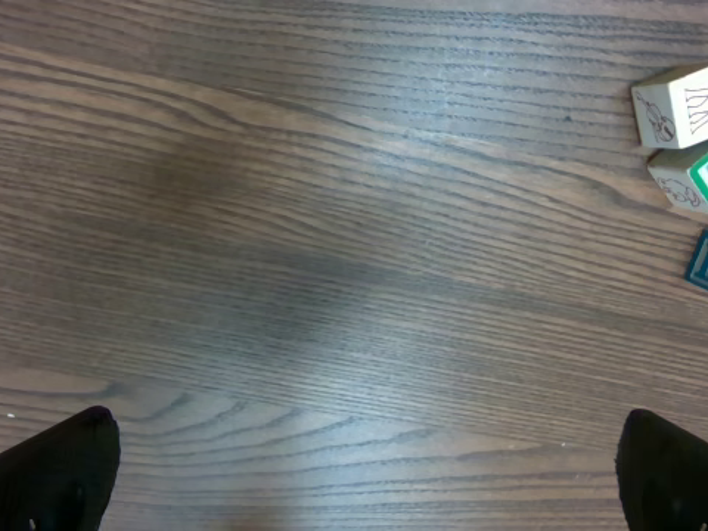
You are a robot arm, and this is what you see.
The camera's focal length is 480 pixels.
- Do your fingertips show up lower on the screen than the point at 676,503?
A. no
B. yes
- A.
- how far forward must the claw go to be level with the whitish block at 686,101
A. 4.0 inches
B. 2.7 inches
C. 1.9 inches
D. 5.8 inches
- D.
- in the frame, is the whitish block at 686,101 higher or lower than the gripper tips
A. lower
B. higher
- B.
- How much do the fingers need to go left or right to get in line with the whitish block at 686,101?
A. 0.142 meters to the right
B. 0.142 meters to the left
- A.
